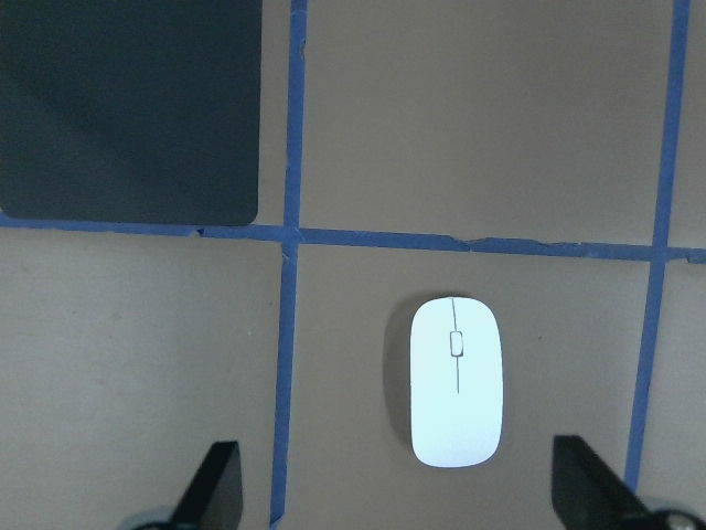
I want to know how far pixel <148, 136> is from the camera. Measure in cm.
Answer: Somewhere near 31.7 cm.
How far away does the mouse seen at <455, 382> sit from the point where this was shot, in cm?
Answer: Maybe 32.6 cm.
Camera distance of pixel <482, 366>, in cm?
Answer: Somewhere near 32.5 cm.
Let me know whether pixel <93, 237> is farther from the camera than 70 cm. (yes/no)
Answer: no
dist pixel <148, 136> to the mouse seen at <455, 382>, in cm?
Answer: I'd say 24.7 cm.
Tell me the distance between the camera and pixel <424, 293>. Measure in cm.
Answer: Somewhere near 33.3 cm.
